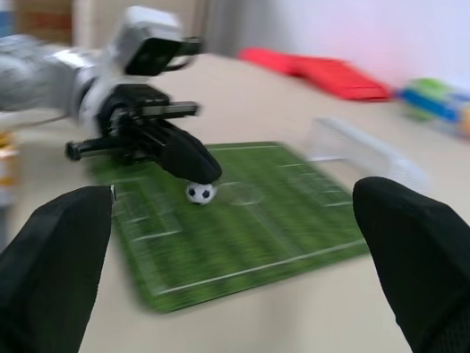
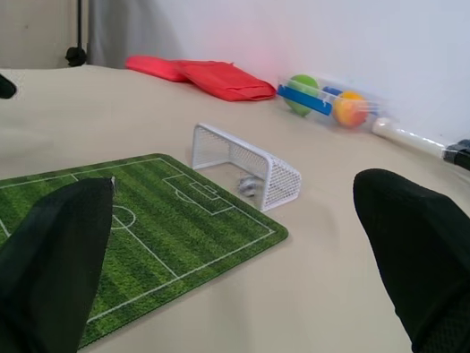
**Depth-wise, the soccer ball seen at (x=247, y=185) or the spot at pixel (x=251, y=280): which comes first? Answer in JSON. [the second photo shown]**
{"answer": "spot at pixel (x=251, y=280)"}

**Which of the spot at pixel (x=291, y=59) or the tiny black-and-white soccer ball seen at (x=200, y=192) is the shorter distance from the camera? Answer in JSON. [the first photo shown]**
{"answer": "tiny black-and-white soccer ball seen at (x=200, y=192)"}

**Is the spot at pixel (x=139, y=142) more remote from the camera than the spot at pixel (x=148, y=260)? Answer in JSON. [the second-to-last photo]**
{"answer": true}

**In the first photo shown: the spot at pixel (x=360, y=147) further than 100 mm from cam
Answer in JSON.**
{"answer": true}

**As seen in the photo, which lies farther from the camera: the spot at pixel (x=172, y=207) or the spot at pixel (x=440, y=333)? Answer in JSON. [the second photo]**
{"answer": "spot at pixel (x=172, y=207)"}

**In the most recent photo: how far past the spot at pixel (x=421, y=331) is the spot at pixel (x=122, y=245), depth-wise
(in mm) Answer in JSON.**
{"answer_mm": 173}

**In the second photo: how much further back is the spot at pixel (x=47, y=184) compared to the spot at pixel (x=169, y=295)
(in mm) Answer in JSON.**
{"answer_mm": 89}

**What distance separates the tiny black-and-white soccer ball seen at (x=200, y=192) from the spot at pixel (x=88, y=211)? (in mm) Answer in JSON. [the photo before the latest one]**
{"answer_mm": 191}

